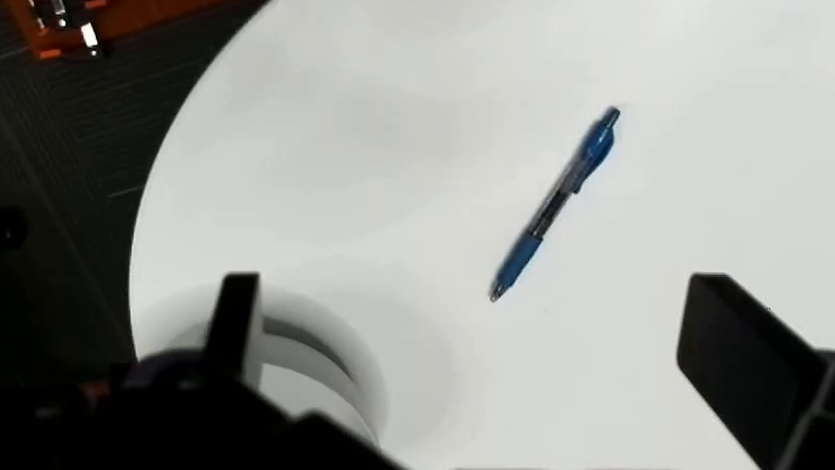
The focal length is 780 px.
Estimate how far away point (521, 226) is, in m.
0.466
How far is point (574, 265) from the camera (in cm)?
47.4
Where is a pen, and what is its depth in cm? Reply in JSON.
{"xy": [598, 143], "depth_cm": 43.1}
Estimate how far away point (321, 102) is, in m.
0.446
